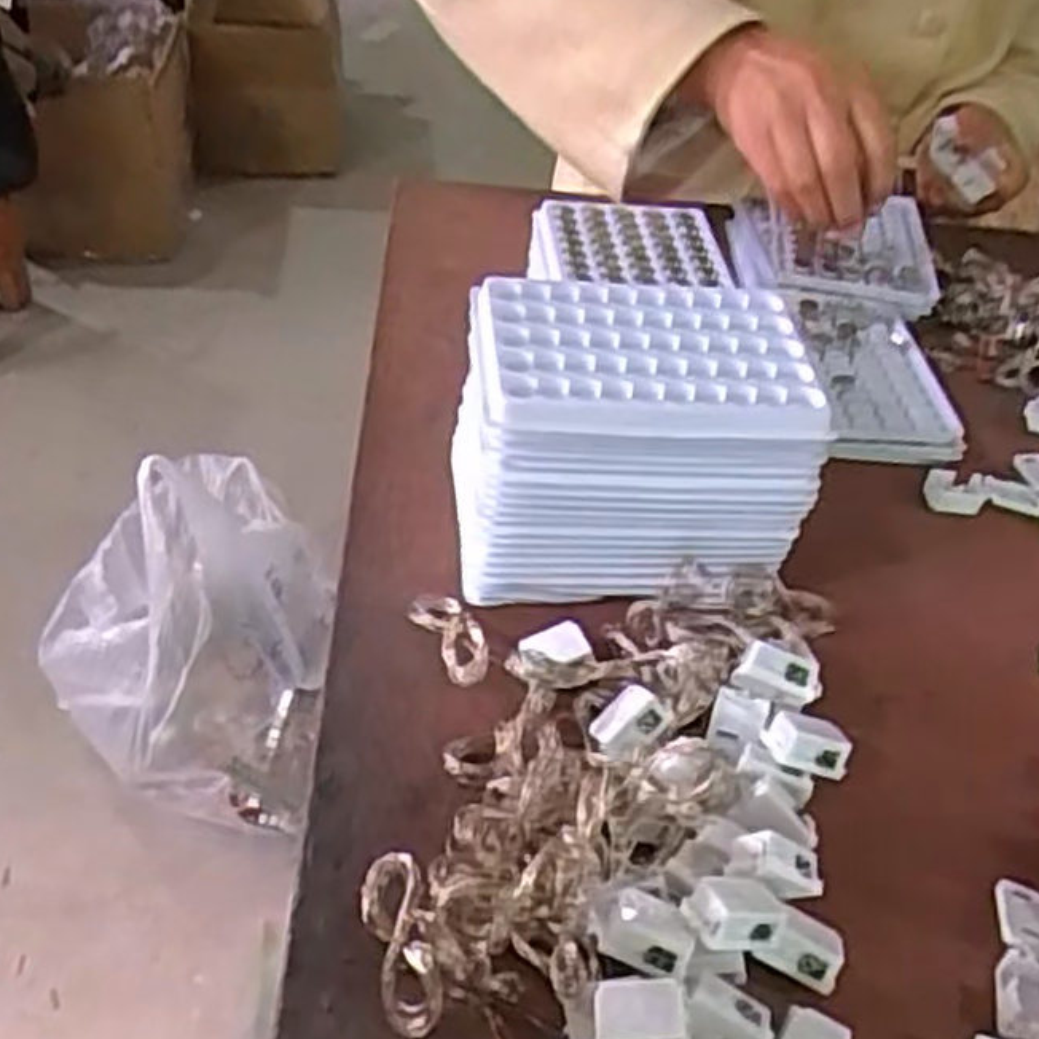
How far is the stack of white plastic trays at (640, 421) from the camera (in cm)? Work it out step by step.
Edges: (452, 439), (829, 439)
Physical span ≈ 15.3 cm
Apparent span = 829 - 452 = 377 px
Focal length ≈ 1170 px
Distance = focal length × physical span / apparent span = 1170 × 15.3 / 377 = 47.5 cm
